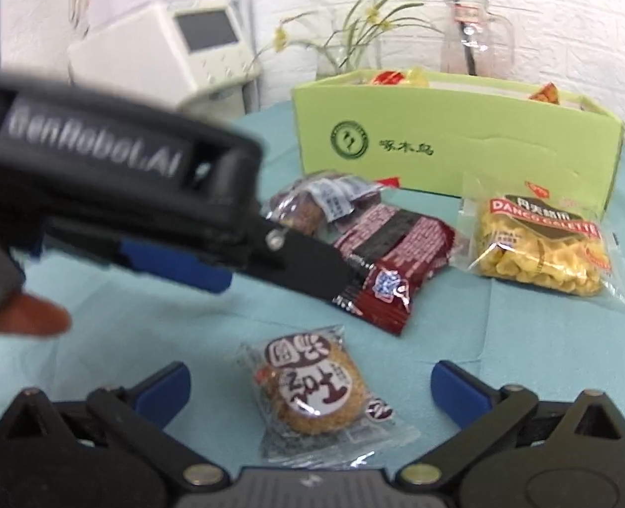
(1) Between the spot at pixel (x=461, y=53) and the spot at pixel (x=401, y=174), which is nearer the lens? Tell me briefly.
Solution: The spot at pixel (x=401, y=174) is closer.
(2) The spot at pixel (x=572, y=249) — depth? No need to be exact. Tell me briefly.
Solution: About 18 cm.
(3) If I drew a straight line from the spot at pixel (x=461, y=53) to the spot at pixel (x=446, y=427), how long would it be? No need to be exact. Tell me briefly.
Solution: It comes to 61 cm.
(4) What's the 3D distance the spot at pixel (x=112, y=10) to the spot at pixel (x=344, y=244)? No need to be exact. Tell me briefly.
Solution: About 85 cm, straight-line.
